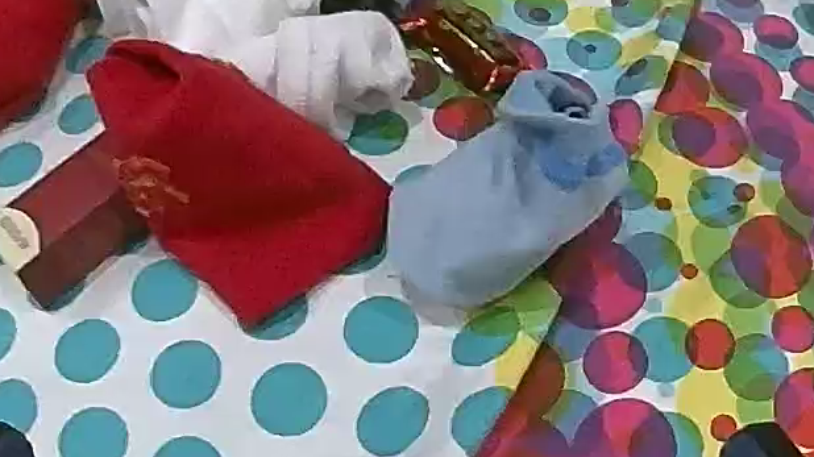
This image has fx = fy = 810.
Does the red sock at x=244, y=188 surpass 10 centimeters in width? Nope.
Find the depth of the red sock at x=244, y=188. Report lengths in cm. ~25.8 centimeters.
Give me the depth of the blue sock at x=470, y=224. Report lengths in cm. ~23.5 centimeters.
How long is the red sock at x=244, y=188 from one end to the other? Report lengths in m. ~0.104 meters.
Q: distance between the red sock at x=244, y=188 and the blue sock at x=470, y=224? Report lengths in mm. ~74 millimeters.
